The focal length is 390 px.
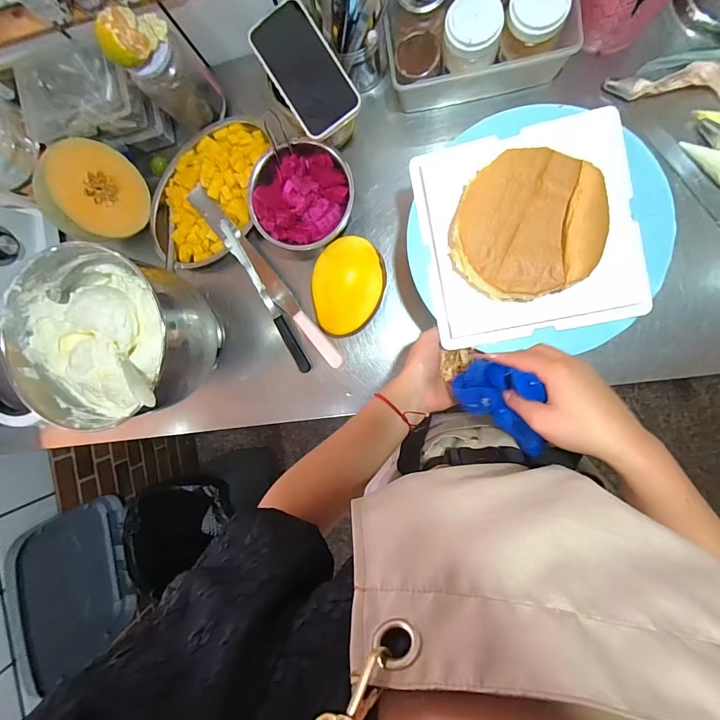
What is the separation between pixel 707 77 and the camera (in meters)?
0.521

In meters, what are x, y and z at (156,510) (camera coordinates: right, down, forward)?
(-0.584, 0.430, 1.114)

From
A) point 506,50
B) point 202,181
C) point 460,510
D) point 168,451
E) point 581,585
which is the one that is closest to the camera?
point 581,585

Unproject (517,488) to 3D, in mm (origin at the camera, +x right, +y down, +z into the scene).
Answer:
(107, 88, 265)

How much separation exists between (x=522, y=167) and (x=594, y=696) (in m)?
0.422

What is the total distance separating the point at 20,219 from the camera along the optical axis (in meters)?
0.678

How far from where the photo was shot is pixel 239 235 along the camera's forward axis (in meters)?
0.623

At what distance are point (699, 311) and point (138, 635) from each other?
2.414 ft

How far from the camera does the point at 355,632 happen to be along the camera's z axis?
18.3cm

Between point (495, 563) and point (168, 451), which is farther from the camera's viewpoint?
point (168, 451)

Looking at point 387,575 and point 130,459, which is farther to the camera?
point 130,459

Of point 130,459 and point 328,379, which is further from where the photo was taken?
point 130,459

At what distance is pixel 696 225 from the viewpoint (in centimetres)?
55.4

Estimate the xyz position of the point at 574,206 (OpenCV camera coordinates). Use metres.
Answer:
(0.219, -0.157, 0.398)

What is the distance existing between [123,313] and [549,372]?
1.767 feet

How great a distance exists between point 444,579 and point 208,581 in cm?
14.5

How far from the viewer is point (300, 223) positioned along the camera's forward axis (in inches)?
22.03

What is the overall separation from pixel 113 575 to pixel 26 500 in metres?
0.317

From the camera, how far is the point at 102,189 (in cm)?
59.6

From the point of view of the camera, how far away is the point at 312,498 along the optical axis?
380mm

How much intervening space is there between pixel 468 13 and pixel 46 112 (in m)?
0.649

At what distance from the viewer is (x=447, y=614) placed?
183 millimetres

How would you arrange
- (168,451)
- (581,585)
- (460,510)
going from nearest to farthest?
(581,585), (460,510), (168,451)
